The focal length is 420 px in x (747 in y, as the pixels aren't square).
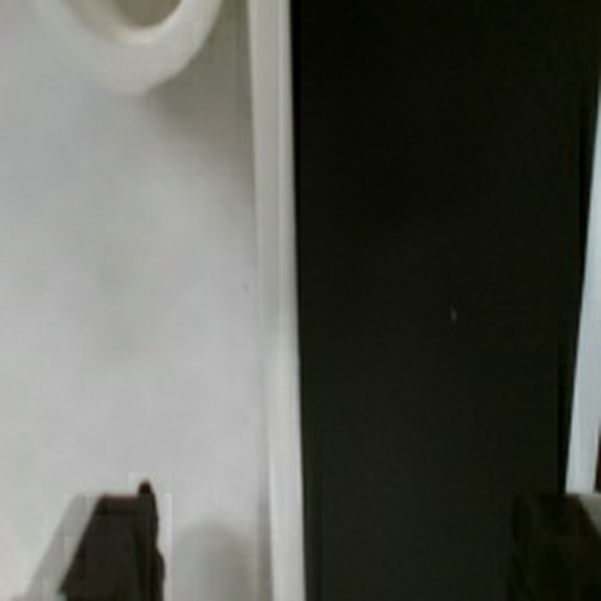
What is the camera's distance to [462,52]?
109mm

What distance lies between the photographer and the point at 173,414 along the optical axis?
0.369 feet

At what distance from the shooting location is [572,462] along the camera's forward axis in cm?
14.0

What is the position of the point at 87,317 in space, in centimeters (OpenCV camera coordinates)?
(-5.3, 0.3, 10.4)

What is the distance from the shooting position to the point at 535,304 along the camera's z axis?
12.7cm

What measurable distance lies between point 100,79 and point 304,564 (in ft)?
0.30

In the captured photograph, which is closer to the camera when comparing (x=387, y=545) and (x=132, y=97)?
(x=132, y=97)

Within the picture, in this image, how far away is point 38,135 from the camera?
0.10 m

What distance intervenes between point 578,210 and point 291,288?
0.277 ft

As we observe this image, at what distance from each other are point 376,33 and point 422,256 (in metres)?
0.04

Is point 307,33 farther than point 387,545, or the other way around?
point 387,545

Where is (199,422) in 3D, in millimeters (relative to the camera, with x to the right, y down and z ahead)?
(-28, 19, 114)

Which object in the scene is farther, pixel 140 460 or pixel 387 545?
pixel 387 545

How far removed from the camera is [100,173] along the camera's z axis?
99mm

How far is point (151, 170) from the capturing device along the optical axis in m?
0.10

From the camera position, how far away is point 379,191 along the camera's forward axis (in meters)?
0.11

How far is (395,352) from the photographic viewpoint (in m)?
0.12

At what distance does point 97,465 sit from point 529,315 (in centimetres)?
12.4

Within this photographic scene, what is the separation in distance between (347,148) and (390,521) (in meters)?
0.07

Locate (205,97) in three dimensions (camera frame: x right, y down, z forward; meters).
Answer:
(-0.023, -0.026, 0.100)
